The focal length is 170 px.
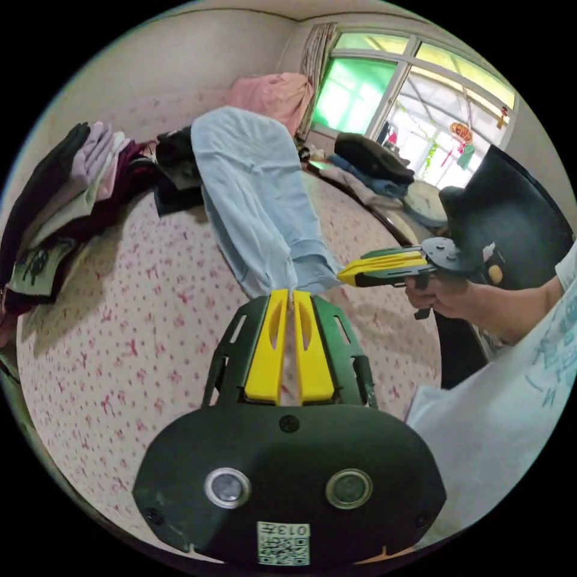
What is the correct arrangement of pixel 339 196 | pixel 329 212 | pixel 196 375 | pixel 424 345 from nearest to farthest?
pixel 196 375 < pixel 424 345 < pixel 329 212 < pixel 339 196

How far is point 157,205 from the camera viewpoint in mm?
326

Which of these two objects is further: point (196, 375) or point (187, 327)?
point (187, 327)

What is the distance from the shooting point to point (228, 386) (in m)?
0.061

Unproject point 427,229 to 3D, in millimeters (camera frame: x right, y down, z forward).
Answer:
(744, -348, 704)

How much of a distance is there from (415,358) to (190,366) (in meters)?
0.410

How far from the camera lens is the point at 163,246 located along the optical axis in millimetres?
281

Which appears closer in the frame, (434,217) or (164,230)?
(164,230)

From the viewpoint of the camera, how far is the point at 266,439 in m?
0.041

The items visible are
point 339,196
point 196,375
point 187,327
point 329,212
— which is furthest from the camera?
point 339,196

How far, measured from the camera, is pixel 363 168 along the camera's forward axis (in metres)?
0.544

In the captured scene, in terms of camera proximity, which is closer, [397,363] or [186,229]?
[397,363]

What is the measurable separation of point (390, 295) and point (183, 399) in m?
0.446

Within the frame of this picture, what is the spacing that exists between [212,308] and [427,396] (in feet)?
1.476

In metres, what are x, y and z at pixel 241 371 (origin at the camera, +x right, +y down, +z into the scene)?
(-0.022, 0.034, 0.068)

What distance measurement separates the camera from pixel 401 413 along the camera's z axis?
0.212 meters

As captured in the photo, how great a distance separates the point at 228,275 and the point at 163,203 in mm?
280

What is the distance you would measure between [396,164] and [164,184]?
85.0 cm

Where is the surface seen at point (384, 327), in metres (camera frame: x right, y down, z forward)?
(0.187, 0.068, 0.303)

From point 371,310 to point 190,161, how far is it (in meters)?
0.522

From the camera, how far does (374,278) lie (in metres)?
0.191

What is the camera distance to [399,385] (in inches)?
9.50

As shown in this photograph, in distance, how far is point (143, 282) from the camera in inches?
9.11
